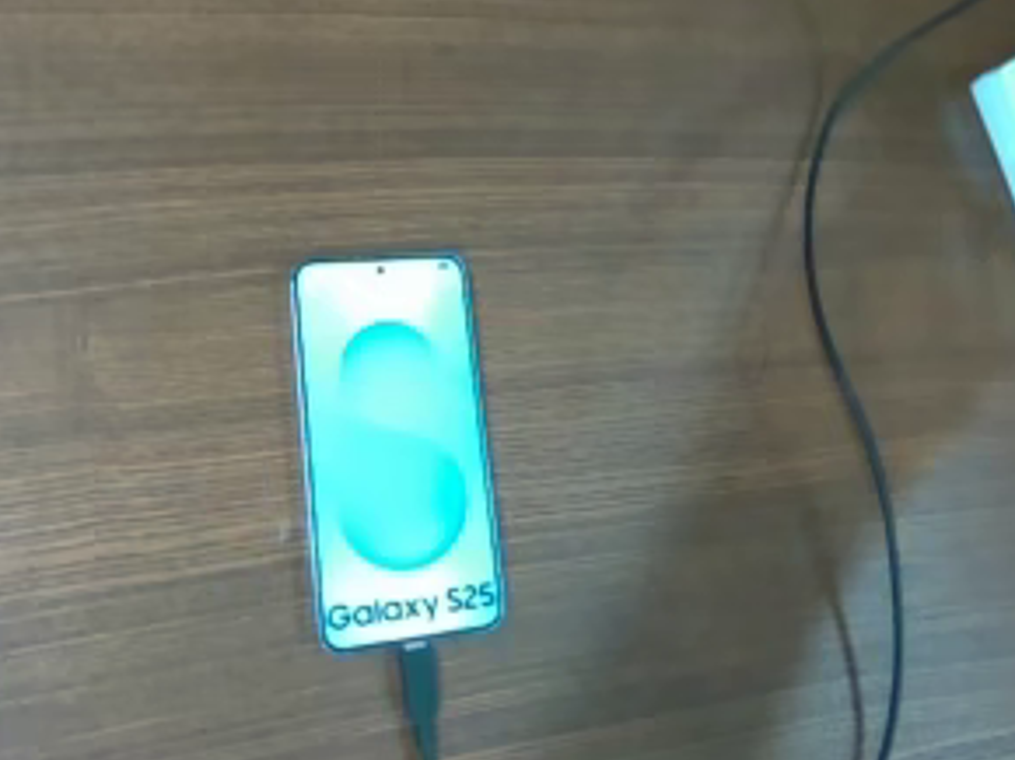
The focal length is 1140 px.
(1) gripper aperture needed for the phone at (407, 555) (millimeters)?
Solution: Something like 70 millimeters.
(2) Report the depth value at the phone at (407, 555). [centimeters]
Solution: Looks like 42.8 centimeters.
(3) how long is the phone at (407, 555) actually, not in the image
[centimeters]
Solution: Somewhere around 14.5 centimeters.
